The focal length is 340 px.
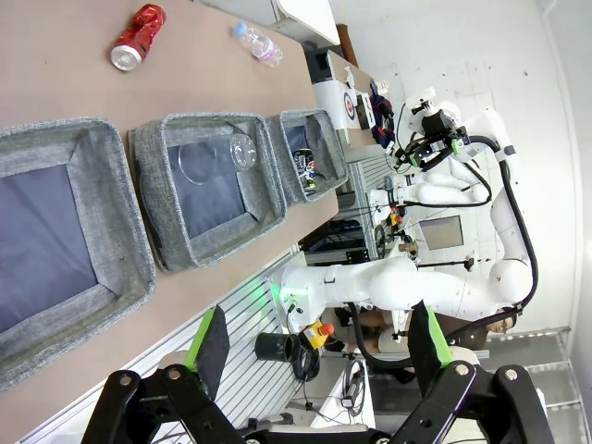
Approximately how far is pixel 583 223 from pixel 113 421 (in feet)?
12.406

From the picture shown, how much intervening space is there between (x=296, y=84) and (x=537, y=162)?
294.7 cm

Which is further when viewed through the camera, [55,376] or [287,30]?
[287,30]

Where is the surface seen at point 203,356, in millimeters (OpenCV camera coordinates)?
(-37, 50, 120)

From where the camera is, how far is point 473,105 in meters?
2.892

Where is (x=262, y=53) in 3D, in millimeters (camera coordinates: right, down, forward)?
(-91, -427, 744)

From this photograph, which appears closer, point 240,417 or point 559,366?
point 240,417

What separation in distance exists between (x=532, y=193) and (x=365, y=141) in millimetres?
2007

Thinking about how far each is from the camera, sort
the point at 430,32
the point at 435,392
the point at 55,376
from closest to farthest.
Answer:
the point at 435,392, the point at 55,376, the point at 430,32

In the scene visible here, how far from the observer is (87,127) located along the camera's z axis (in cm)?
31.9

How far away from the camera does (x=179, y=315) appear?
50.2 cm

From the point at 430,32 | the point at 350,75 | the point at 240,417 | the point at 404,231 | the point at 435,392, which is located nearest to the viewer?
the point at 435,392

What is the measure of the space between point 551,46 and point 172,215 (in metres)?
3.678

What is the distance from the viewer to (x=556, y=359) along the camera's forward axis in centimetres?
258.9

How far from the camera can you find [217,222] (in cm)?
60.2

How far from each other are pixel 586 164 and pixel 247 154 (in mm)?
3282

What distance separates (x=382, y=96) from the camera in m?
2.565

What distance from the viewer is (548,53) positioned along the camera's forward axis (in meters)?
2.316

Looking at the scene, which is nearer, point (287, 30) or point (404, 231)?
point (287, 30)

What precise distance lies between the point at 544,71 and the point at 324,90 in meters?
2.427

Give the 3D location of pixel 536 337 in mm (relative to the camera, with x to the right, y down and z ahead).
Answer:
(2773, 1278, 3074)

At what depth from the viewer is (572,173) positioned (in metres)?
2.519

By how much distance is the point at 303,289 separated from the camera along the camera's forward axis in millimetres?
979
